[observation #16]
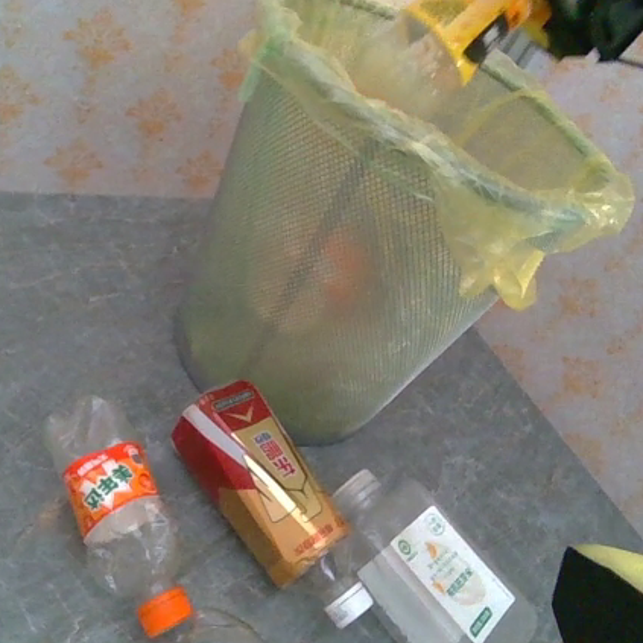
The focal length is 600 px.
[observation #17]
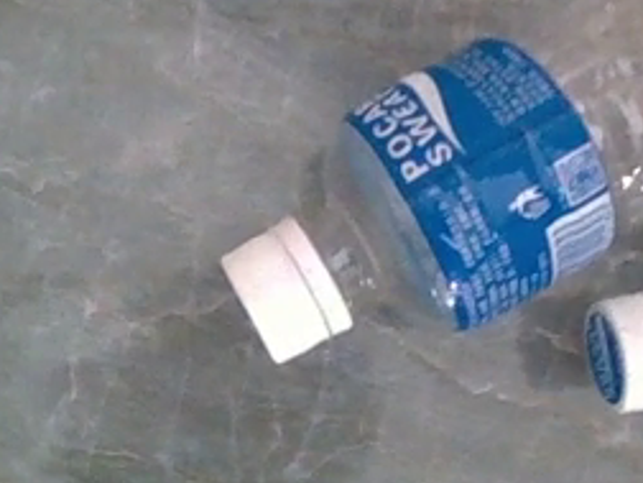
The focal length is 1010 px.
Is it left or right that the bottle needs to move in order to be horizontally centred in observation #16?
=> Right.
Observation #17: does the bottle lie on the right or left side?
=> Right.
